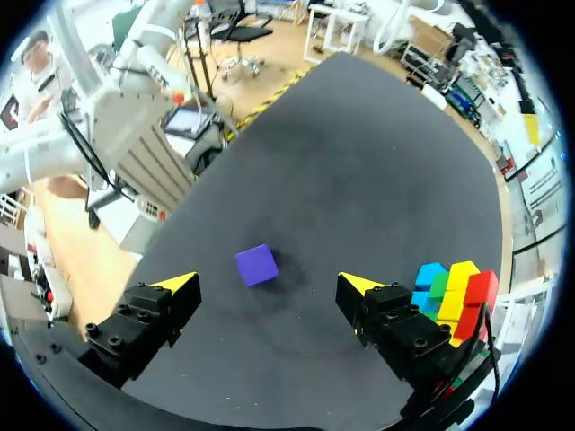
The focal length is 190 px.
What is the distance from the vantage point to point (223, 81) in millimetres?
1508

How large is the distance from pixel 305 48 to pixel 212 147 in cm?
194.6

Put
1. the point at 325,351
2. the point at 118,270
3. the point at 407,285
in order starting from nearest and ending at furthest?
the point at 325,351 → the point at 407,285 → the point at 118,270

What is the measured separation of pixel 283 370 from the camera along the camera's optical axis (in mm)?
141

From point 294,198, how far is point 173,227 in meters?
0.14

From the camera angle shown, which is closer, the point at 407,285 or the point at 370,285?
the point at 370,285

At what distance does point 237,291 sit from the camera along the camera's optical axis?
0.555ft

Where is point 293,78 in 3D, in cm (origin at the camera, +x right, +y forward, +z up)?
(17.2, 152.1, 126.9)

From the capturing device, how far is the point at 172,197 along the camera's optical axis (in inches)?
22.88

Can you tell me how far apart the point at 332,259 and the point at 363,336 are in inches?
4.63

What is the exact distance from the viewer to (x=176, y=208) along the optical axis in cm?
19.4

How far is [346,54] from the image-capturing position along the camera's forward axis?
34.8 centimetres

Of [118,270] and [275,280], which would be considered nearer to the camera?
[275,280]

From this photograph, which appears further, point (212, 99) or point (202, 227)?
point (212, 99)

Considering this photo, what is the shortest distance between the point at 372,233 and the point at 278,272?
0.11 metres

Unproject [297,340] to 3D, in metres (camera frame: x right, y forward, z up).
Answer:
(0.022, 0.154, -0.130)

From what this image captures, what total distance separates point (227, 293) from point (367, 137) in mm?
270

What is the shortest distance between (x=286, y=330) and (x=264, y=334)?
21 millimetres

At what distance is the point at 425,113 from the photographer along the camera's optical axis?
0.29 meters

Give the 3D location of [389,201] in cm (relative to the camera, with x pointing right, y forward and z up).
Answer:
(14.3, 20.9, 1.0)

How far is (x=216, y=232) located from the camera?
0.617ft

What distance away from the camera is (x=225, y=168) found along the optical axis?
0.21 metres

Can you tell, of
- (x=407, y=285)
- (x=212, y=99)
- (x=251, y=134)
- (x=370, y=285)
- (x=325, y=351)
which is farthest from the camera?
(x=212, y=99)
